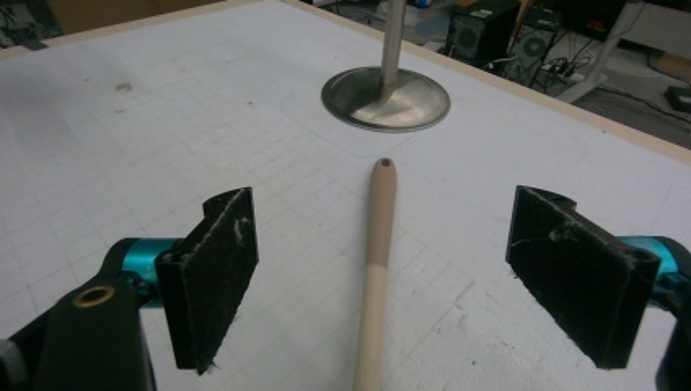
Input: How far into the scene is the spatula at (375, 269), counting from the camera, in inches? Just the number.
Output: 8.8
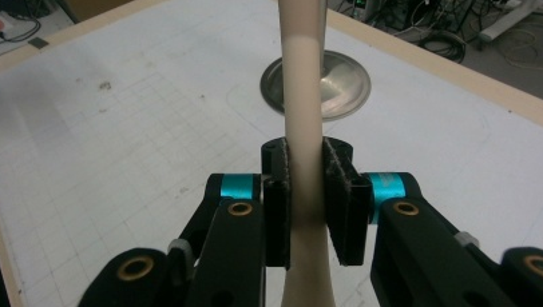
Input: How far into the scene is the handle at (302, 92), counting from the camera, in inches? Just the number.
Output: 3.9
